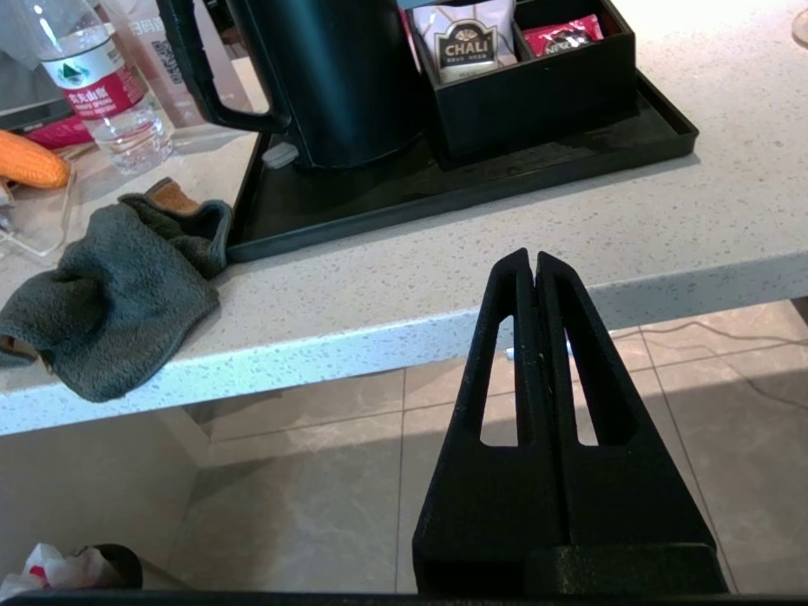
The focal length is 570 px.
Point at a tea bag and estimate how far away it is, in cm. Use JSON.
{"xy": [466, 31], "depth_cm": 48.0}
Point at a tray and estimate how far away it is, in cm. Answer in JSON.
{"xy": [304, 207], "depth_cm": 47.4}
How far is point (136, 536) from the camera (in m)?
1.181
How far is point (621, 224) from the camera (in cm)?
38.8
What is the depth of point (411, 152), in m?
0.507
